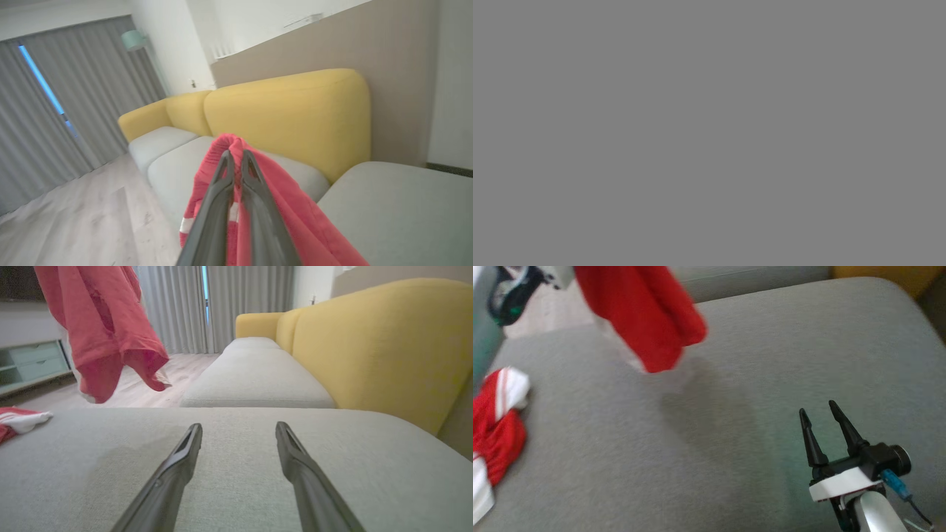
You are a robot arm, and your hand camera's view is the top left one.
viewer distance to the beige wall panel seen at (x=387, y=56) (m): 0.682
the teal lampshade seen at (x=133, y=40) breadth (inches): 12.3
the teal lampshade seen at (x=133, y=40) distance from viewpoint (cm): 249.4
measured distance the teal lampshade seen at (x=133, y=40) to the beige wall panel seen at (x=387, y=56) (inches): 115.6
